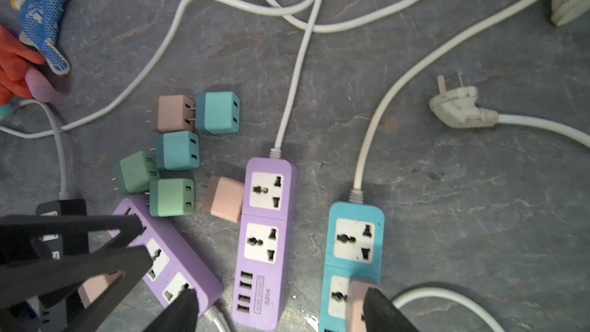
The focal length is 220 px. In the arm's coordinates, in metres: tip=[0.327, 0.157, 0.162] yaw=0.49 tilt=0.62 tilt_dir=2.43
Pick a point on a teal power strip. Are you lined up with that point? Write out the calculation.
Teal power strip: pixel (356, 221)
Going straight down, the gripper lands at: (312, 240)
Gap right in the picture ≈ 0.044 m
Gap up in the picture ≈ 0.022 m
Picture right, in the arm's axes = (cos(yaw), sin(yaw)) = (cos(0.49), sin(0.49)) = (0.882, 0.471)
Picture up, in the arm's axes = (-sin(yaw), cos(yaw)) = (-0.471, 0.882)
Move = gap right * picture right + gap up * picture up = 0.044 * (0.882, 0.471) + 0.022 * (-0.471, 0.882) = (0.028, 0.040) m
New position = tip + move = (0.327, 0.157) + (0.028, 0.040) = (0.355, 0.197) m
Length of the move = sqrt(0.028^2 + 0.040^2) = 0.049 m
Lined up (within 0.02 m)? 0.049 >= 0.02, so no
